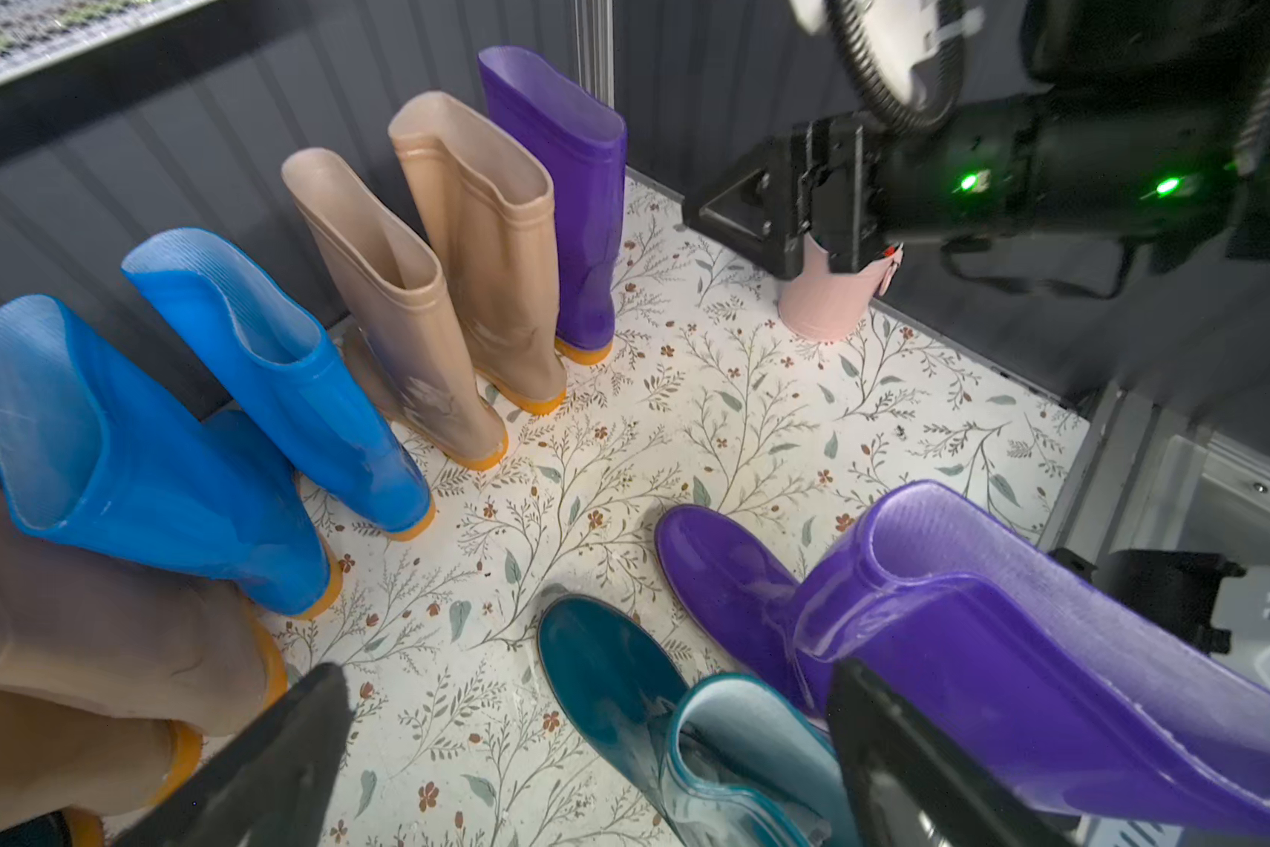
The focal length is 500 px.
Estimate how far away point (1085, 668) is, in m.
0.175
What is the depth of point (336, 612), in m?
0.456
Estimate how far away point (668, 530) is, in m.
0.443
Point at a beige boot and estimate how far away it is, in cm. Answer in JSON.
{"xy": [482, 186], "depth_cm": 33.7}
